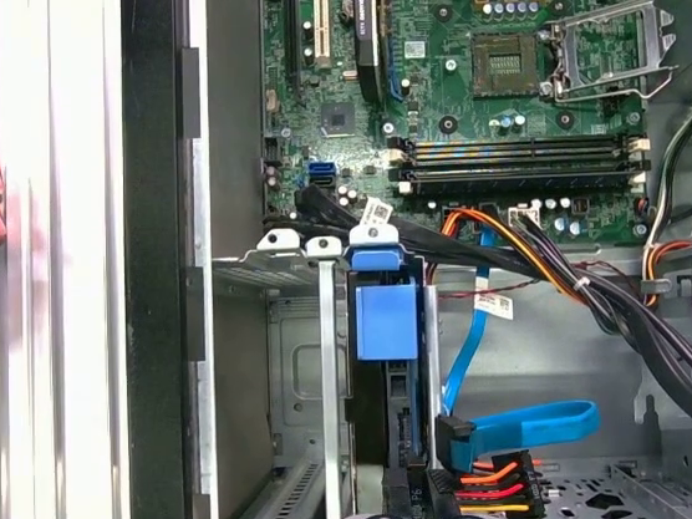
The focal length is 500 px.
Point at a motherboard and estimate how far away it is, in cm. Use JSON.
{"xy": [418, 103], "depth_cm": 32.1}
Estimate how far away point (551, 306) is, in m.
0.333
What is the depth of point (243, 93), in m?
0.276
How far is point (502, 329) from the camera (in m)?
0.334
